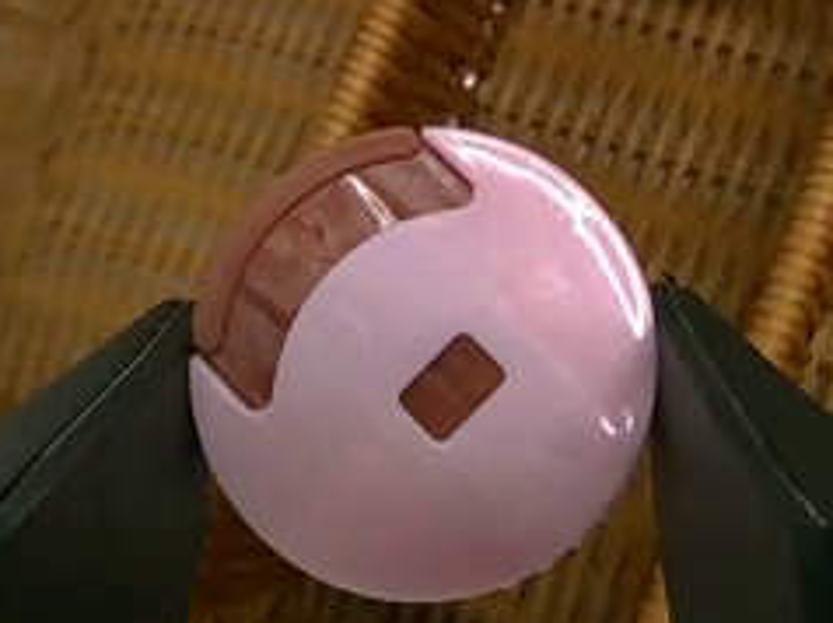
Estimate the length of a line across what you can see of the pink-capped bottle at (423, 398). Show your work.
Physical size ~ 4.5 cm
Endpoints: (423, 134), (423, 600)
Size in the image = 600 - 134 = 466 px
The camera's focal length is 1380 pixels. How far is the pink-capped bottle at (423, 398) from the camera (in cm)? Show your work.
Distance = focal length * physical size / size in the image = 1380 * 4.5 / 466 = 13.3 cm
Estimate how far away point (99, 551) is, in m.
0.096
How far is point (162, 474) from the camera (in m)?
0.116
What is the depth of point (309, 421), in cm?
13.2
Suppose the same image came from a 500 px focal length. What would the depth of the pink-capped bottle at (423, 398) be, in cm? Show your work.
Distance = focal length * physical size / size in the image = 500 * 4.5 / 466 = 4.8 cm
